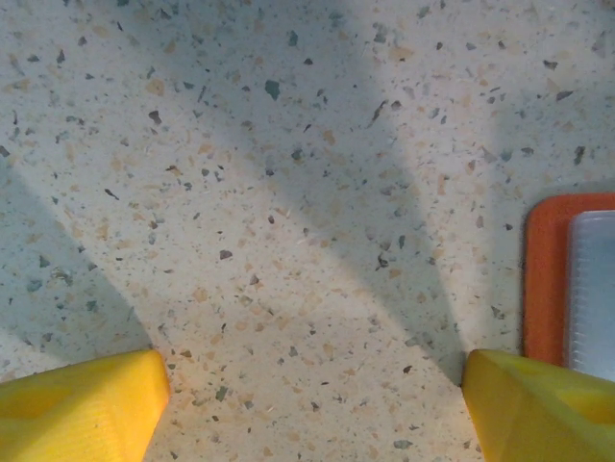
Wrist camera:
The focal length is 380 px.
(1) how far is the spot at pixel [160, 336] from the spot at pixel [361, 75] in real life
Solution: About 78 millimeters, straight-line.
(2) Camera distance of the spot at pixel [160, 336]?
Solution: 91 millimeters from the camera.
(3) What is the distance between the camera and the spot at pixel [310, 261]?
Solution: Its depth is about 89 millimeters.
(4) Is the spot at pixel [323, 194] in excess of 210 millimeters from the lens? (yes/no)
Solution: no
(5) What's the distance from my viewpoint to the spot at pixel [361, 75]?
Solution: Somewhere near 85 millimeters.
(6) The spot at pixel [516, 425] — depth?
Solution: 71 millimeters, roughly.
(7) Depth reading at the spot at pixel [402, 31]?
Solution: It's about 84 millimeters away.
